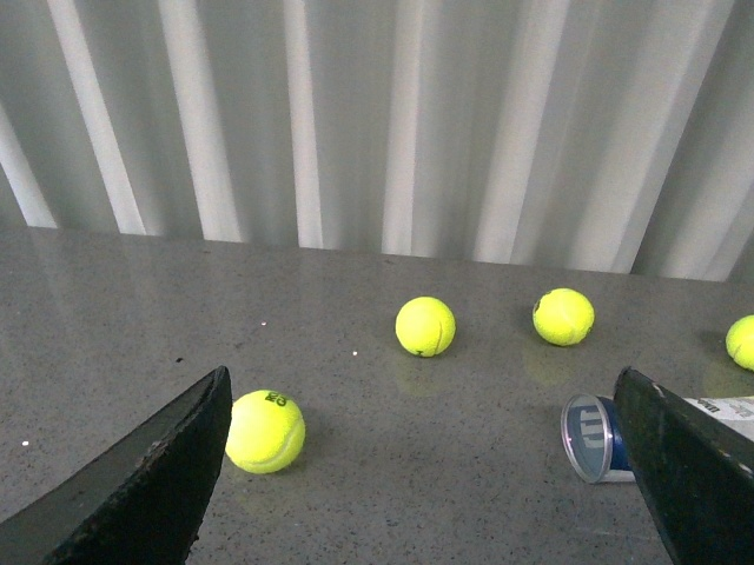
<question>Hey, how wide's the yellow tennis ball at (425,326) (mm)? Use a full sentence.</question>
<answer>Measured across, the yellow tennis ball at (425,326) comes to 65 mm.</answer>
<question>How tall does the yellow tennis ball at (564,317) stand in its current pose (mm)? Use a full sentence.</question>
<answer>The yellow tennis ball at (564,317) rises 60 mm from the table.</answer>
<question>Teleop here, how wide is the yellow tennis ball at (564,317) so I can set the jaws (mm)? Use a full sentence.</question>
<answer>Side to side, the width of the yellow tennis ball at (564,317) is about 65 mm.</answer>
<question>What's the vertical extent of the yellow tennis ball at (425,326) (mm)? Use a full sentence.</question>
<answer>The yellow tennis ball at (425,326) rises 58 mm from the table.</answer>
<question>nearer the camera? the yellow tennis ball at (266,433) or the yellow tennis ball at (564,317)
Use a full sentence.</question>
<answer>Comparing the yellow tennis ball at (266,433) with the yellow tennis ball at (564,317), the nearer to the camera is the yellow tennis ball at (266,433).</answer>
